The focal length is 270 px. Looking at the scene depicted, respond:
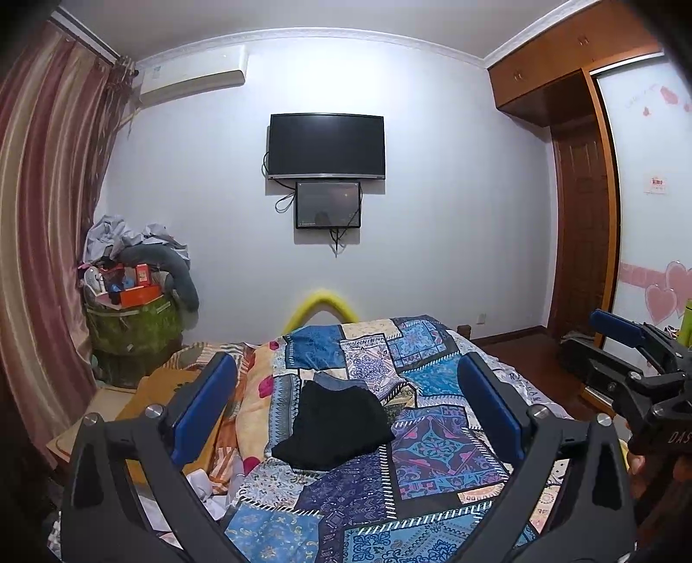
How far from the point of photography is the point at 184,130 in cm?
135.4

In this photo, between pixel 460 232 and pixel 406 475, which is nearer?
pixel 406 475

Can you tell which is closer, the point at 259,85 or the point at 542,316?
the point at 259,85

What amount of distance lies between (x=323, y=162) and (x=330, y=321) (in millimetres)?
1017

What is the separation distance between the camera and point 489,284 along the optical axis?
1.932 metres

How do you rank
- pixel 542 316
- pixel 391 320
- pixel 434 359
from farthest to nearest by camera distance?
pixel 542 316 > pixel 391 320 > pixel 434 359

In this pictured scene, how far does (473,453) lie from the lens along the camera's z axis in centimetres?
38.3

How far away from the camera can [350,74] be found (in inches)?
57.17

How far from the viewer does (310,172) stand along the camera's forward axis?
149.2cm

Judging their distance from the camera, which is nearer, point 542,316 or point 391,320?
point 391,320

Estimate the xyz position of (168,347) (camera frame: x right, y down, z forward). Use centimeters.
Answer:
(-108.2, 40.6, 130.4)

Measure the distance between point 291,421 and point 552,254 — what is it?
2577 mm

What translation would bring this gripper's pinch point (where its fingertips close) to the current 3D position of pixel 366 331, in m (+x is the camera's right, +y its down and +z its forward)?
(0.073, 0.163, 0.866)

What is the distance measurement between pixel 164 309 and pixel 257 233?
0.763 metres

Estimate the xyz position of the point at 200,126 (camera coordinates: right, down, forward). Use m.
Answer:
(-0.987, -1.028, 1.371)

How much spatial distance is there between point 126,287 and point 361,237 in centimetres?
150.3

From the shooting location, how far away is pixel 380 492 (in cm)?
31.9

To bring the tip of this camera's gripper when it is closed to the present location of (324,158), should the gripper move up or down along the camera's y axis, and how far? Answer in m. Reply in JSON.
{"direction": "up", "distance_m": 0.767}

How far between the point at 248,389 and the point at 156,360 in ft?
2.868

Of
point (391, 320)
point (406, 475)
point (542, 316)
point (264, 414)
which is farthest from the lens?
point (542, 316)

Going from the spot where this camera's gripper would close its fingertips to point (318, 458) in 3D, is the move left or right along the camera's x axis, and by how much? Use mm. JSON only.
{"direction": "left", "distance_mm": 58}

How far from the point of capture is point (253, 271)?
162.3 centimetres

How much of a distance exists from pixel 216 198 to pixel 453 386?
162.4 cm

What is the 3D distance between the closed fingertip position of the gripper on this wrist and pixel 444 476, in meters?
0.381

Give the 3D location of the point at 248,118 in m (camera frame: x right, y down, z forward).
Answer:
(-0.648, -1.048, 1.420)

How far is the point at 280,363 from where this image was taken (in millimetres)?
843

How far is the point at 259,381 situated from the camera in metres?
0.775
